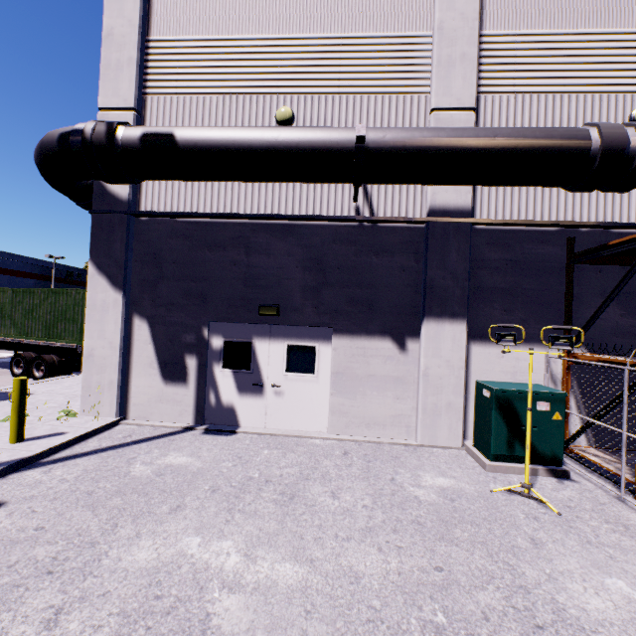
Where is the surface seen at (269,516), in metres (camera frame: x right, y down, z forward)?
(-0.65, 2.67, 4.29)

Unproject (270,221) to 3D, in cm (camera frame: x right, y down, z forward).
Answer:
(-113, -232, 762)

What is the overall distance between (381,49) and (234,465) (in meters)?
9.66

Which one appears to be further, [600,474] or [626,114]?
[626,114]

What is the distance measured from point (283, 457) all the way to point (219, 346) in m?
3.09

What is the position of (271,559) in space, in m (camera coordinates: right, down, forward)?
(-0.51, 2.66, 3.50)

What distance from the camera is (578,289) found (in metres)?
7.09

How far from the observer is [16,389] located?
5863 mm

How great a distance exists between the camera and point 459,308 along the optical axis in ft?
23.2

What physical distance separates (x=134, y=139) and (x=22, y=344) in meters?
12.7

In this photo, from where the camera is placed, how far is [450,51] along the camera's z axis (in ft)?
23.6

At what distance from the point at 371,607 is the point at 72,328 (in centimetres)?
1385

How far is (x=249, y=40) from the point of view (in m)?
7.75

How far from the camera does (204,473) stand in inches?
212

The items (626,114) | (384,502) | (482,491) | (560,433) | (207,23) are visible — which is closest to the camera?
(384,502)

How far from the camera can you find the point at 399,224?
24.3ft

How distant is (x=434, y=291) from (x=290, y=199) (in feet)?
13.1

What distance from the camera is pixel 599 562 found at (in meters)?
3.70

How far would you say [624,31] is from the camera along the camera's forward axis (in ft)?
23.4

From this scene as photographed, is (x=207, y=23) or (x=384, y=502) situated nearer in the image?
(x=384, y=502)

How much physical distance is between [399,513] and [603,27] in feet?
36.2

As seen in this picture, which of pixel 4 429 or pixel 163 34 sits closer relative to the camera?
pixel 4 429

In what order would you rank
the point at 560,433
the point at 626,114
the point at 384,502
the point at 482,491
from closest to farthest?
the point at 384,502 < the point at 482,491 < the point at 560,433 < the point at 626,114
